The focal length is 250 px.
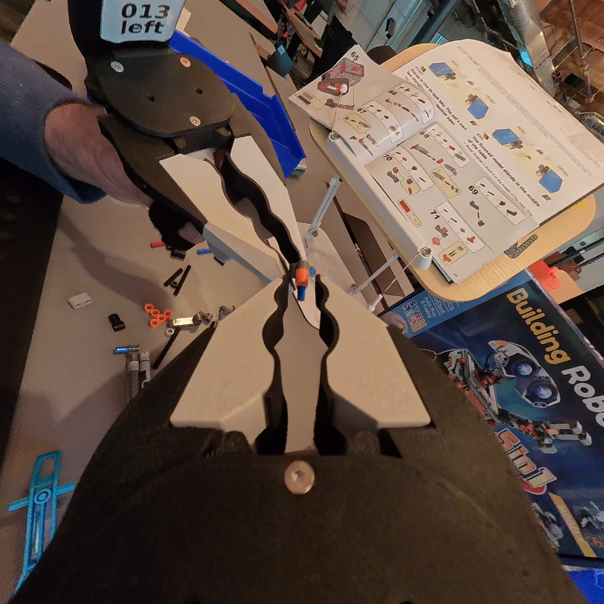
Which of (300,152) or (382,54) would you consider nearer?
(300,152)

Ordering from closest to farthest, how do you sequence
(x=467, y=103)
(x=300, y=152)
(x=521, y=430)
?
(x=521, y=430), (x=467, y=103), (x=300, y=152)

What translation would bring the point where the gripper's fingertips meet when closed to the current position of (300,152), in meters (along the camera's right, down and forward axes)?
(-0.002, -0.250, 0.297)

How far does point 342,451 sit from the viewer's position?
0.945ft

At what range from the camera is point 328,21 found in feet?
15.59

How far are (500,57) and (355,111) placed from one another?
24.6cm

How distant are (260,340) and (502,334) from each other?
0.34m

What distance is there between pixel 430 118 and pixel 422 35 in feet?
2.68

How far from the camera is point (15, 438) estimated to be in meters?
0.17

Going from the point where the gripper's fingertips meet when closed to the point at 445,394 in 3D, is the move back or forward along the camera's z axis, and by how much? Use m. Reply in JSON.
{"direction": "back", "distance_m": 0.083}

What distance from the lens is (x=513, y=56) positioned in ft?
16.37

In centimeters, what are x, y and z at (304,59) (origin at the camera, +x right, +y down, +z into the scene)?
(4.1, -425.3, 444.7)

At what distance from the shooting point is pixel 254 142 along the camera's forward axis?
17.0 centimetres

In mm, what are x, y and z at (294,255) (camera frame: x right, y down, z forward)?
(-5, -31, 167)

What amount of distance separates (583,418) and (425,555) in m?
0.34

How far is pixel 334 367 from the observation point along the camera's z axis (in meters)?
0.08

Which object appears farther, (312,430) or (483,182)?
(483,182)

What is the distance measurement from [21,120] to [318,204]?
0.51 meters

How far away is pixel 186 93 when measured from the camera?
15.1 cm

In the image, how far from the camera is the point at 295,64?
416.3 centimetres

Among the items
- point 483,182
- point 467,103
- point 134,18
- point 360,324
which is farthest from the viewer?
point 467,103

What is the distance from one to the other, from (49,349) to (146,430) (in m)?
0.21

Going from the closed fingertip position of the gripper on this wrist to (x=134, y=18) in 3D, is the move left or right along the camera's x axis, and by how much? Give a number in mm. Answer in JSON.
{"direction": "left", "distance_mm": 83}

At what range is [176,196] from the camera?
0.14 m

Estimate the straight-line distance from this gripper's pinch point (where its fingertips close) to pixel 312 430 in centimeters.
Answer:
21.4

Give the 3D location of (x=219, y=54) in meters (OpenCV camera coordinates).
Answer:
(-0.277, -0.828, 0.847)

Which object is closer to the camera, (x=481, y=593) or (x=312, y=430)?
(x=481, y=593)
